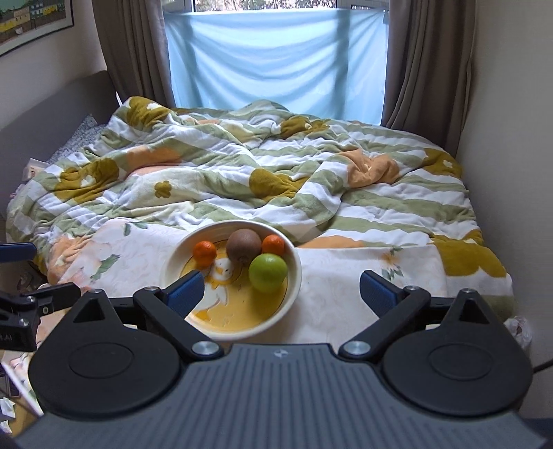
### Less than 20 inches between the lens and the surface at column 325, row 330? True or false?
True

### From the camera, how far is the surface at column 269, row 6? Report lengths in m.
Roughly 1.070 meters

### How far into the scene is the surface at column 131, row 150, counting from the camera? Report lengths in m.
Roughly 0.889 meters

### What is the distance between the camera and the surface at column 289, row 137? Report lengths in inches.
Roughly 42.0 inches

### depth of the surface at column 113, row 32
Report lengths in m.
Roughly 1.031 meters

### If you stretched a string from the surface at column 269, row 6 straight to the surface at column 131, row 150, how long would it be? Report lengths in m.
Roughly 1.039 meters

